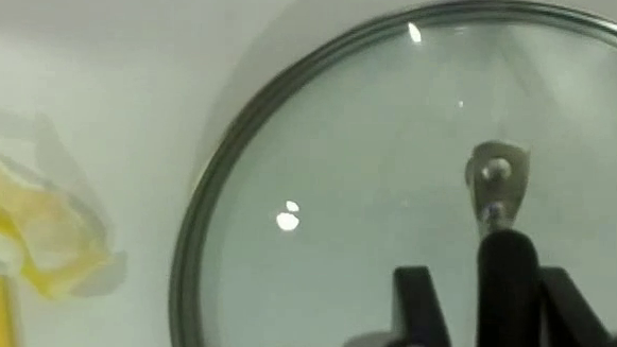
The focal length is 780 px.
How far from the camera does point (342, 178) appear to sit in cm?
21.9

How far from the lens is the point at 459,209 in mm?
216

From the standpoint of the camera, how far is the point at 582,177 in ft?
0.692

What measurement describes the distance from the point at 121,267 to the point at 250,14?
82 mm

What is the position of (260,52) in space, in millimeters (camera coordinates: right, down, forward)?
(-13, -33, 217)

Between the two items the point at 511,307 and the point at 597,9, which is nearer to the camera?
the point at 511,307

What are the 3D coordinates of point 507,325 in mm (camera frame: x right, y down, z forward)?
(40, 31, 154)

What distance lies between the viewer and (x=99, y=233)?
230 mm

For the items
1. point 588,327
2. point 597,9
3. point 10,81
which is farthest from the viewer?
point 10,81

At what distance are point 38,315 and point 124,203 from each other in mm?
45

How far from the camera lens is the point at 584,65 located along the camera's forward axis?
20.7 centimetres

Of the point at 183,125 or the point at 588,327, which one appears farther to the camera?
the point at 183,125

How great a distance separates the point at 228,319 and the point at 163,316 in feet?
0.065

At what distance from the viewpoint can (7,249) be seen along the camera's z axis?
0.765ft

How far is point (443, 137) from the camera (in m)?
0.214

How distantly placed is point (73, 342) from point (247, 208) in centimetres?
6.9

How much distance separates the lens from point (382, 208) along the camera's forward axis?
219 millimetres

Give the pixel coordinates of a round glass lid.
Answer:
(327, 148)
